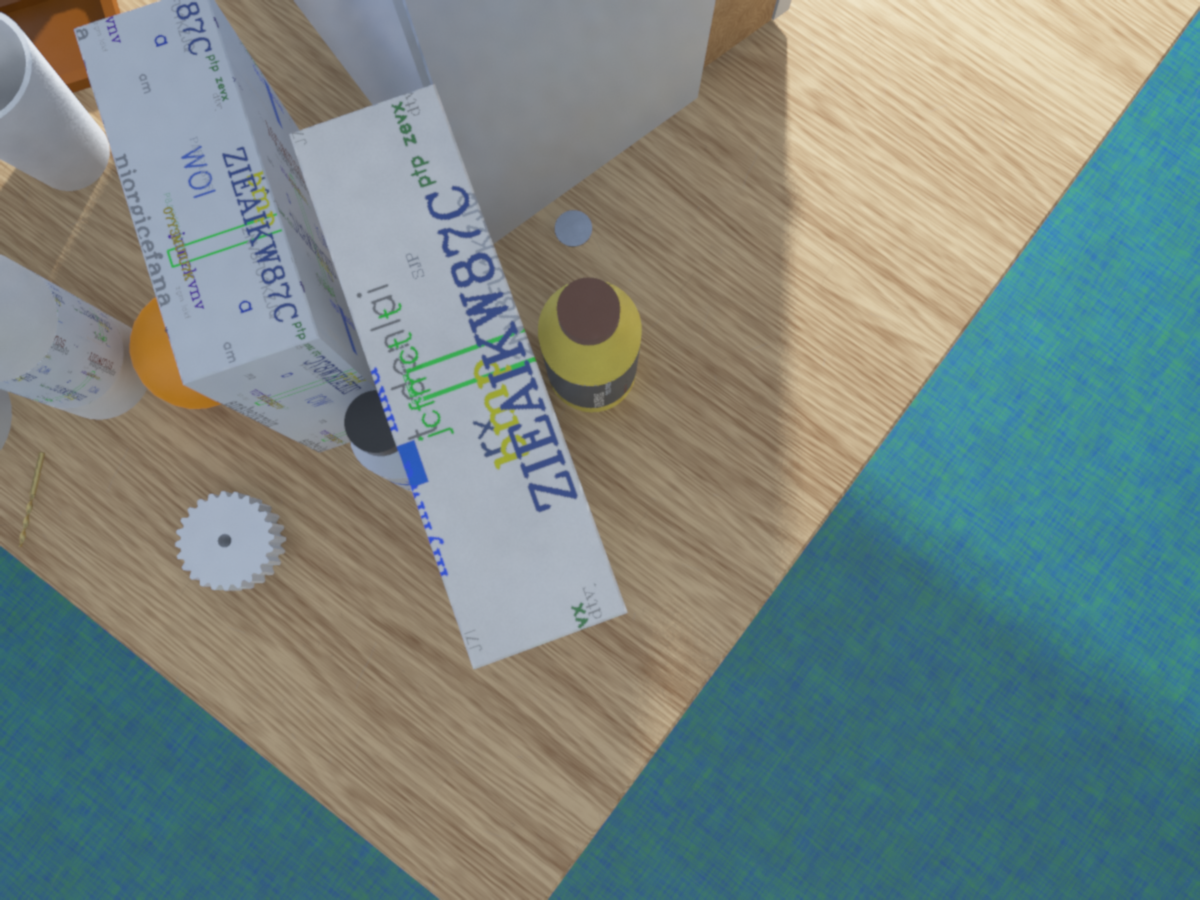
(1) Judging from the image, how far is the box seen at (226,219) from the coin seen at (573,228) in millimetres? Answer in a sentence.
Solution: Between the box seen at (226,219) and the coin seen at (573,228), the distance is 260 mm.
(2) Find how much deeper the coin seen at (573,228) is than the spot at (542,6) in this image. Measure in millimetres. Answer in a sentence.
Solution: Behind the spot at (542,6), at a greater camera distance, sits the coin seen at (573,228), by 210 mm.
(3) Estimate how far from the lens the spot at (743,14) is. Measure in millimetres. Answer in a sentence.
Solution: The distance between the lens and the spot at (743,14) is 645 mm.
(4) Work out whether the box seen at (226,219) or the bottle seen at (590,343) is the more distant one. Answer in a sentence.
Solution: Between the box seen at (226,219) and the bottle seen at (590,343), the greater distance from the camera belongs to the bottle.
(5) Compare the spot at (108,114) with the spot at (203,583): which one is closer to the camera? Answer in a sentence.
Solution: Looking at the spot at (108,114) and the spot at (203,583), what sits nearer the lens is the spot at (108,114).
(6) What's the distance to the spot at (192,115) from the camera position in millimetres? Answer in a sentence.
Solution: The spot at (192,115) sits 457 mm from the camera.
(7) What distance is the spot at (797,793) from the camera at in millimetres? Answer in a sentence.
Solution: The z-distance from the camera to the spot at (797,793) is 1247 mm.
